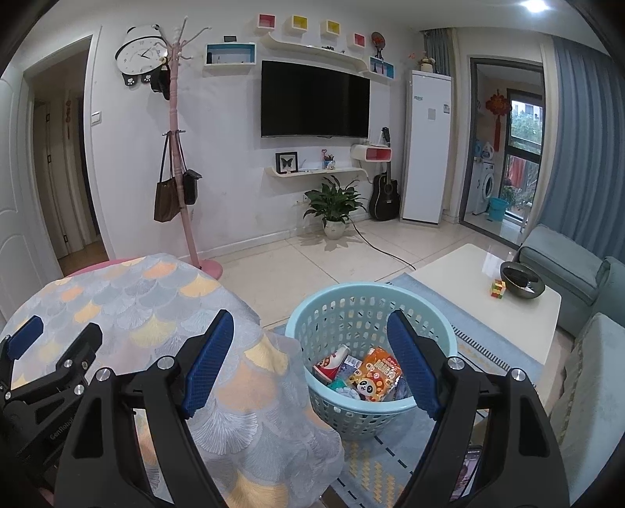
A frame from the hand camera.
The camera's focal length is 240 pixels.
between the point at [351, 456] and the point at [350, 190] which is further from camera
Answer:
The farther one is the point at [350, 190].
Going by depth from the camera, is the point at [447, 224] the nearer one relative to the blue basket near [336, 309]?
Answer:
No
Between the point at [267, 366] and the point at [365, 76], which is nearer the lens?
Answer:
The point at [267, 366], by the look of it.
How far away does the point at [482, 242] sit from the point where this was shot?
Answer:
Around 7.0 feet.
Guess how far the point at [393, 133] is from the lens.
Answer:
Approximately 7.4 feet.
